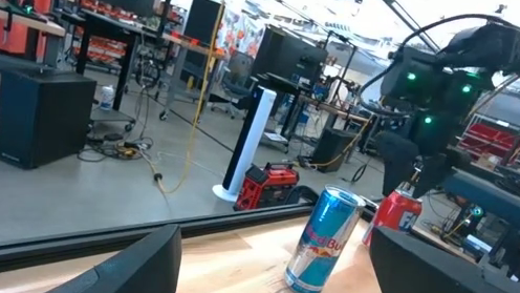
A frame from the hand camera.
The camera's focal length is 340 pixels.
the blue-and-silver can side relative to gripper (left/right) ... right
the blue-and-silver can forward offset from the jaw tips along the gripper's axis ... 246 millimeters
